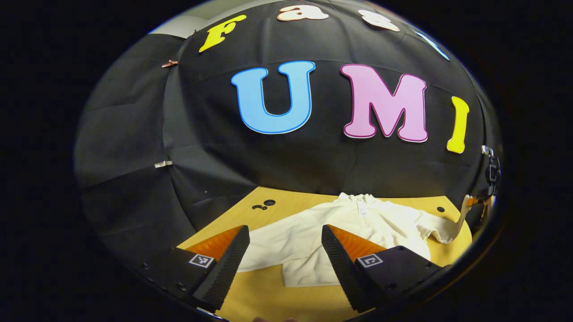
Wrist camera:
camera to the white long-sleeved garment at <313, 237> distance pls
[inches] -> 15.0 inches
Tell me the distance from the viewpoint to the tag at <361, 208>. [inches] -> 19.9 inches
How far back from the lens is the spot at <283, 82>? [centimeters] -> 43.7 centimeters
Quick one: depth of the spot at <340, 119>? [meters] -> 0.445 meters
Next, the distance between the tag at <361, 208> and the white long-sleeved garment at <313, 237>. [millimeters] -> 263 millimeters
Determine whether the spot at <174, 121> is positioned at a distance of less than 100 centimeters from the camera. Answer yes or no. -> yes
